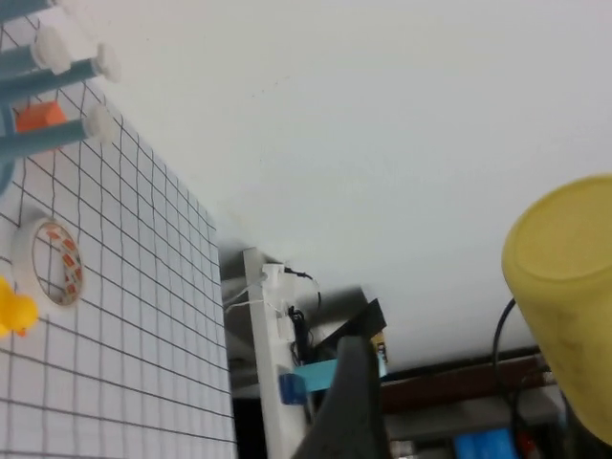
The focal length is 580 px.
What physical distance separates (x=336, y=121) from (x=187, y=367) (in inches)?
18.94

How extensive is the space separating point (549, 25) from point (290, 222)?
679 mm

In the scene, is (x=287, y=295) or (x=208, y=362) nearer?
(x=208, y=362)

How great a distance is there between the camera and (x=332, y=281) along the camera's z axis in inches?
69.01

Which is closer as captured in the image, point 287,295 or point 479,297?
point 287,295

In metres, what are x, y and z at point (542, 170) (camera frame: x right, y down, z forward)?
(0.519, -0.147, 1.302)

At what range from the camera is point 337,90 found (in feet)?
3.077

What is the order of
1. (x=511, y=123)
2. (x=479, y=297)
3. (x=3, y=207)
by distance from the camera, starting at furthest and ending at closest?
(x=479, y=297), (x=511, y=123), (x=3, y=207)

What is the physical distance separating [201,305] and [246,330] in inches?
23.23

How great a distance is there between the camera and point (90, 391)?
63.5cm

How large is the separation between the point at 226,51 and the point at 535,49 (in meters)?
0.488

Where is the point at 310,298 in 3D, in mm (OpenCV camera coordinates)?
(4, 199, 1853)

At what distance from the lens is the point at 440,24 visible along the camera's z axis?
846mm

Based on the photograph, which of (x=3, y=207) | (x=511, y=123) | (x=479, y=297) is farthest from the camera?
(x=479, y=297)

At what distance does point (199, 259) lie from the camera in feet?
3.601

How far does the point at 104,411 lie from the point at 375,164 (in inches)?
28.29

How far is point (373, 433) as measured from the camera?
81 mm

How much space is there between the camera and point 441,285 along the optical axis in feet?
6.336

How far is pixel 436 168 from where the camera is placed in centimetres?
122.3

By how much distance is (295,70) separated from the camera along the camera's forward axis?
2.887ft

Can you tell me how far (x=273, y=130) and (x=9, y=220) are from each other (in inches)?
20.40

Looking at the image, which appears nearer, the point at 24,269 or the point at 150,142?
the point at 24,269

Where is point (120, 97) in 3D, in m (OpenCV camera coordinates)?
(-0.278, -0.206, 0.864)
